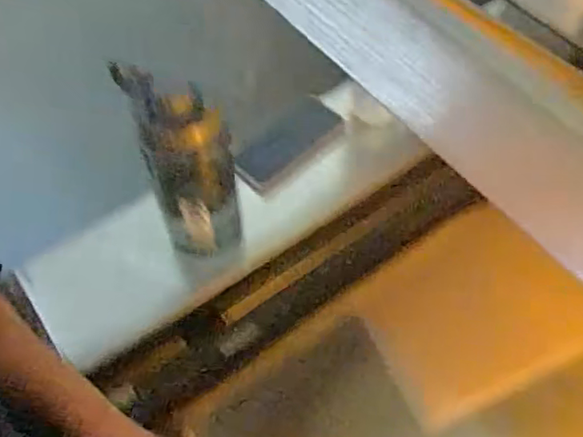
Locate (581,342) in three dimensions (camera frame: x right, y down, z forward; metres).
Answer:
(0.470, 0.202, 0.935)

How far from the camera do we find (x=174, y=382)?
0.672 meters

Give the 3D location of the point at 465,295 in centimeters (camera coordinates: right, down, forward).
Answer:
(30.7, 13.6, 102.0)

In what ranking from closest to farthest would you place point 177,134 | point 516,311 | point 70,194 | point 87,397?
1. point 87,397
2. point 177,134
3. point 516,311
4. point 70,194

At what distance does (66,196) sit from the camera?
1109mm

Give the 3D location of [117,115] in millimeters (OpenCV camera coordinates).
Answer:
(-317, -187, 1055)

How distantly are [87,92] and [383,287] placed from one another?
640 mm

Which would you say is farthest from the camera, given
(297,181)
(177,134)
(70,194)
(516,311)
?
(70,194)

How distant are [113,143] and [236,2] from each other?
37.9 cm

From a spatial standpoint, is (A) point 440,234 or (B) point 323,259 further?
(A) point 440,234

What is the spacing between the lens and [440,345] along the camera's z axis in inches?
40.60

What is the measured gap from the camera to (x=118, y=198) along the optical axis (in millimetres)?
1128

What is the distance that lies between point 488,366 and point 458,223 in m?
0.250

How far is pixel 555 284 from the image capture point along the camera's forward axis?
0.953m

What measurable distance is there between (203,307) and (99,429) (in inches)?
10.30

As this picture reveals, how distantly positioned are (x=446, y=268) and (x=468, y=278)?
0.041 meters

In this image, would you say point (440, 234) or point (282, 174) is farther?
point (440, 234)

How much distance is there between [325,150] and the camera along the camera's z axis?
2.524 ft

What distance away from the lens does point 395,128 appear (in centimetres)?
80.9

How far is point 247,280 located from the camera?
2.323 feet

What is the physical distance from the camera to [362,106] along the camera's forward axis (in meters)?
0.816

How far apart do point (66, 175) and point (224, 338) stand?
577mm

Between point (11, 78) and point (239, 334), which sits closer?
point (239, 334)
